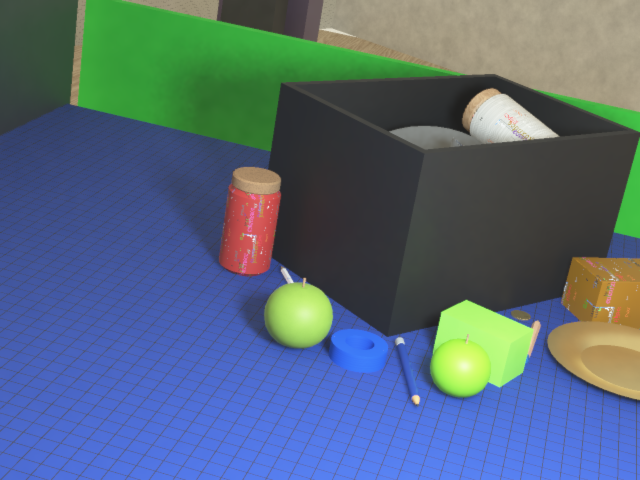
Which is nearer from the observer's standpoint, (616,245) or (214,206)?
(214,206)

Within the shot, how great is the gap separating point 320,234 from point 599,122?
40.6 centimetres

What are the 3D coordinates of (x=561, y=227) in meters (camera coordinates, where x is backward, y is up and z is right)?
(-1.416, 0.016, 0.300)

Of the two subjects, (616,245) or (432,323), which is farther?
(616,245)

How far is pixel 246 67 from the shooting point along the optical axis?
190.0 centimetres

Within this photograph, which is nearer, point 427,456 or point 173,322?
point 427,456

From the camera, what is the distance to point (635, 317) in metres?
1.411

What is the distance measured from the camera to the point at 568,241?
4.716 feet

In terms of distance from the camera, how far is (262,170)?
1.377 m

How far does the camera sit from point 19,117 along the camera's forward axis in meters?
1.756

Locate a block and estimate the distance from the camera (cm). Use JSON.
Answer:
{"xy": [489, 336], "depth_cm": 121.5}

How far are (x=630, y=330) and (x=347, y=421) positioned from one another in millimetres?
450

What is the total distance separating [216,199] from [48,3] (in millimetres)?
439

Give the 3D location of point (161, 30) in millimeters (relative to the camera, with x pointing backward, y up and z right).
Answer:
(-1916, 352, -266)

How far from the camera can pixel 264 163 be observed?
1.785 meters

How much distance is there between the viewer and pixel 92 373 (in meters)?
1.113

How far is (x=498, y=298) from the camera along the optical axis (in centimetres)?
139.2

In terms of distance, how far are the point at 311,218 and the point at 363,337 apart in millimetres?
197
